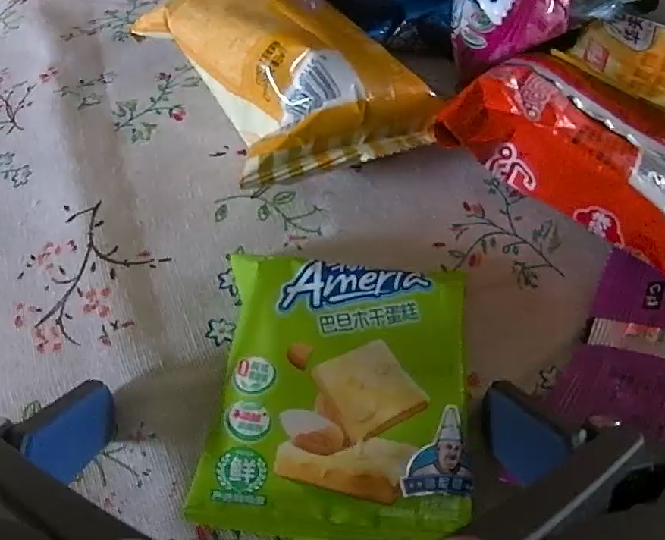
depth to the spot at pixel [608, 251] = 18 centimeters.
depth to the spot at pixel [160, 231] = 18 centimeters.
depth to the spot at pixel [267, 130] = 19 centimeters.
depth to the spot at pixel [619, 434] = 9 centimeters.
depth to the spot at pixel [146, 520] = 13 centimeters.
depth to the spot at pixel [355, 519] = 12 centimeters.
